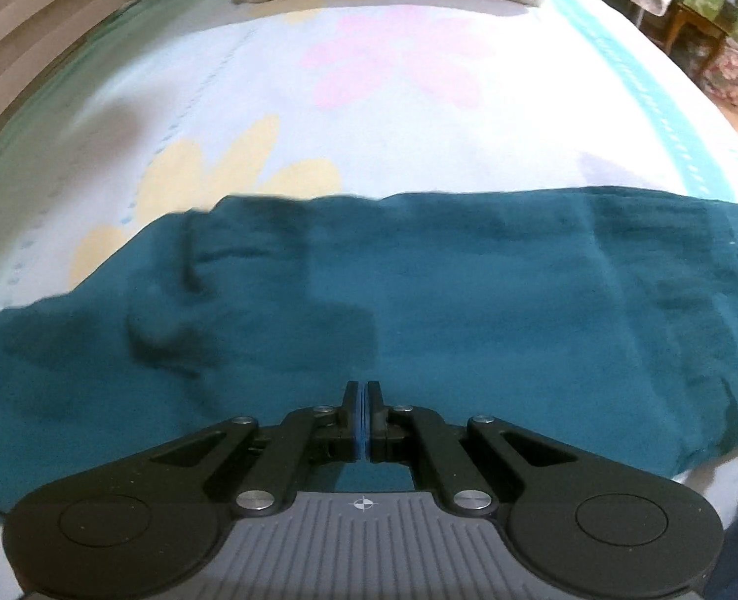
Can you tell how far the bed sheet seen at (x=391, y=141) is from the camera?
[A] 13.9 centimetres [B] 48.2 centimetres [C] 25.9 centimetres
C
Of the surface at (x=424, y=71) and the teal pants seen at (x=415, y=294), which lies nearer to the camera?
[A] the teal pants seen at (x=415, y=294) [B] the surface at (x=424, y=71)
A
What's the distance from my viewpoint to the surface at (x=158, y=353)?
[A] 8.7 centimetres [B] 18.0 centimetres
B
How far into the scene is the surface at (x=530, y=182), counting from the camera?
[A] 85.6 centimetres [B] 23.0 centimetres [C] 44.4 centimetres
B
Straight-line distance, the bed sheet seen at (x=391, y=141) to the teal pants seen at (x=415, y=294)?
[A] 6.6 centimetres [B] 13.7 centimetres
B
